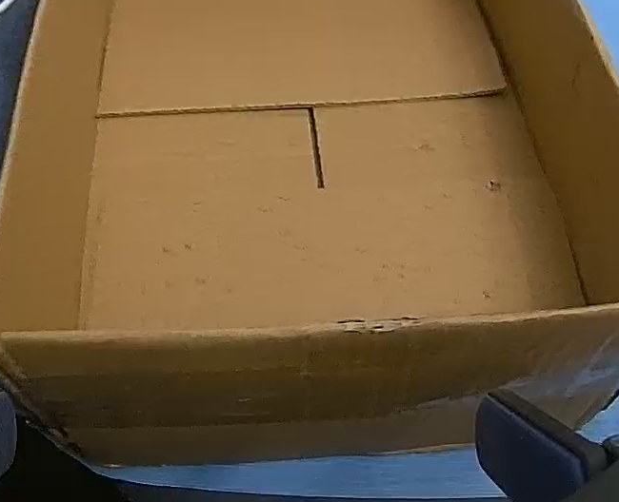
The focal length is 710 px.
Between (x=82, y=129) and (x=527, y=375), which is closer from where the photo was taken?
(x=527, y=375)

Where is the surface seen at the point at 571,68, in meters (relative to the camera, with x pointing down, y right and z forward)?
(-0.097, 0.144, 0.357)

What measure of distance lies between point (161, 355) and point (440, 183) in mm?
219

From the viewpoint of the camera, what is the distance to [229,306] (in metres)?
0.36

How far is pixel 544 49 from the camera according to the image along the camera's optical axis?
1.282 ft

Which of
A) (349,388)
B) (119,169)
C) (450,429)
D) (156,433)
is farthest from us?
(119,169)

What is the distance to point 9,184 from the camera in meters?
0.28

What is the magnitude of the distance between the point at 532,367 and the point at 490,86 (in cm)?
22.3

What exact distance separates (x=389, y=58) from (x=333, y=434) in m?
0.26

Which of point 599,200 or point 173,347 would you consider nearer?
point 173,347

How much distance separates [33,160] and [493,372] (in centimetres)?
22.7

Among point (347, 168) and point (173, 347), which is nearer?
point (173, 347)

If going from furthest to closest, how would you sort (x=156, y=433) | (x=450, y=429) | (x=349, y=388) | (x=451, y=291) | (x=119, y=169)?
(x=119, y=169) > (x=451, y=291) > (x=450, y=429) > (x=156, y=433) > (x=349, y=388)

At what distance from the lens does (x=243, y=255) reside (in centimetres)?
38.2

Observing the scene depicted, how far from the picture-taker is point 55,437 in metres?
0.32

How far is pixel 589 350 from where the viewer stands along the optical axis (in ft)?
0.91

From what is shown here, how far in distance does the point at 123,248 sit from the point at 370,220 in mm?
138

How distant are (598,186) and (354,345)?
172 millimetres

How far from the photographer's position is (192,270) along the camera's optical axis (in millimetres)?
376

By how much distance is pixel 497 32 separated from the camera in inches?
18.08

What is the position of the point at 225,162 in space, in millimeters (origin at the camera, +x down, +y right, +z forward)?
(-53, -50, 416)

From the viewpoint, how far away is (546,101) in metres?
0.39

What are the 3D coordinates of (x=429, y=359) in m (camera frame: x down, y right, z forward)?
(0.042, 0.046, 0.268)
